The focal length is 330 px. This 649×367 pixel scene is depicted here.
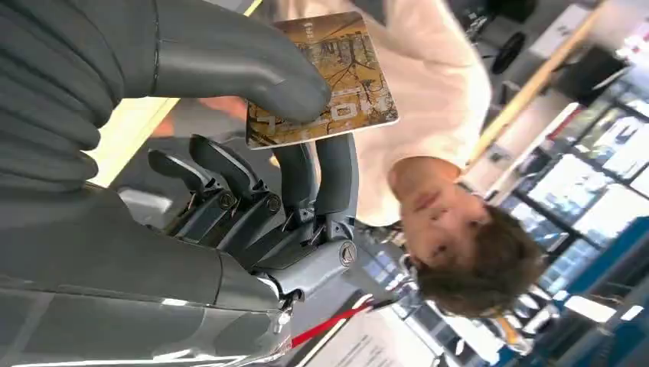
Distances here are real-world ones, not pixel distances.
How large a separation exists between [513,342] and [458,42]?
1455 mm

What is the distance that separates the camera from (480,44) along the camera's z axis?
2708 millimetres

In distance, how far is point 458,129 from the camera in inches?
25.11

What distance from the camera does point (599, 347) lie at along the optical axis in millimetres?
2578

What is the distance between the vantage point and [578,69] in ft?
8.060

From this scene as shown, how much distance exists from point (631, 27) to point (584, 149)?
2.398m

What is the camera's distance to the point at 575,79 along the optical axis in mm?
2452

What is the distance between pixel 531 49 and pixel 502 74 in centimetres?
25.9

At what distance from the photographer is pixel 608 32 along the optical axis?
2.339 m

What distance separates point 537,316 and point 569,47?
1.916 metres

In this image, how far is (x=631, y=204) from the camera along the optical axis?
154.86 inches

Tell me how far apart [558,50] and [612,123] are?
8.894 ft

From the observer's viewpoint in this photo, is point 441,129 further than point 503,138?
No

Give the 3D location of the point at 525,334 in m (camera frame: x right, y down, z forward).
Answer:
(0.916, 0.680, 1.500)

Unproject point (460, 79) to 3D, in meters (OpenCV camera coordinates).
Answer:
(0.254, -0.202, 0.620)

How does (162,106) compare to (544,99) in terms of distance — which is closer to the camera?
(162,106)

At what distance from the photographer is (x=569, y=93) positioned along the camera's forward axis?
8.048ft

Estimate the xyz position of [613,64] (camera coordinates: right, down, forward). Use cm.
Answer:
(208.4, -88.0, 237.3)

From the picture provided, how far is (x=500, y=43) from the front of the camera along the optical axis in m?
2.613

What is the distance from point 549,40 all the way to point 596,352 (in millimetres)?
2402
